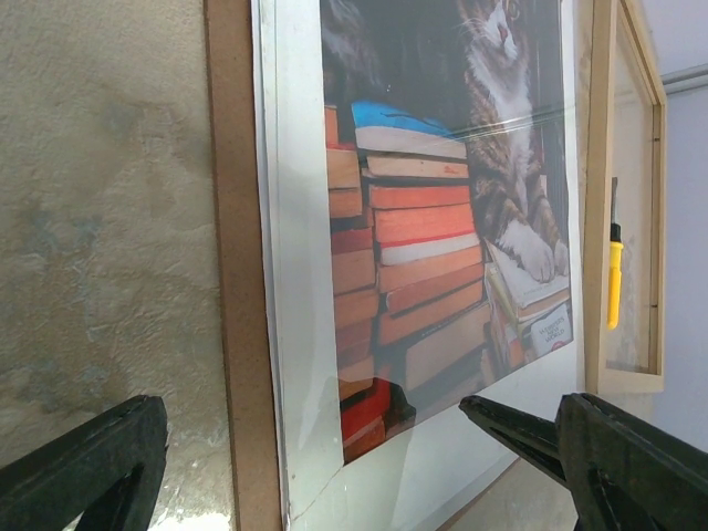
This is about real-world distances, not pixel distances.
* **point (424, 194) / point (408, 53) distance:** 6.0 centimeters.
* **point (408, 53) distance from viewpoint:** 18.3 centimeters.
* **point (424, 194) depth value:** 18.9 centimeters.
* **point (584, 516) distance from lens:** 8.3 centimeters.
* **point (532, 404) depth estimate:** 27.5 centimeters.
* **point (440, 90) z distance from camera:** 20.1 centimeters.
